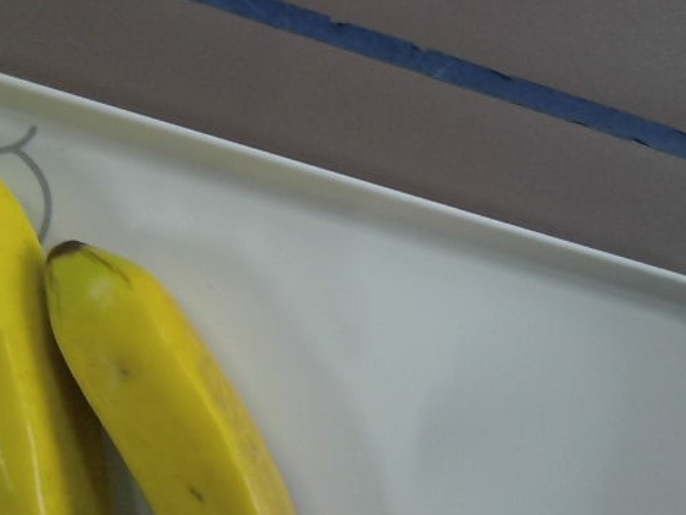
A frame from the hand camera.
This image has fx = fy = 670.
Which is further off, the surface at column 29, row 449 or the surface at column 673, row 320? Return JSON. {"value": "surface at column 673, row 320"}
Which is further off, the bananas near column 163, row 417 or the surface at column 629, row 5? Return JSON. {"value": "surface at column 629, row 5"}
Which is further off, the surface at column 101, row 319 or the surface at column 672, row 157? Return JSON. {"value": "surface at column 672, row 157"}
Please tell me the depth of the surface at column 9, row 489 as seen from the camera. Measure in centimetres. Return JSON. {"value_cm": 17.3}
What distance is the surface at column 56, row 305 from the camera at, in centimetres? Return JSON. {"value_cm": 18.2}
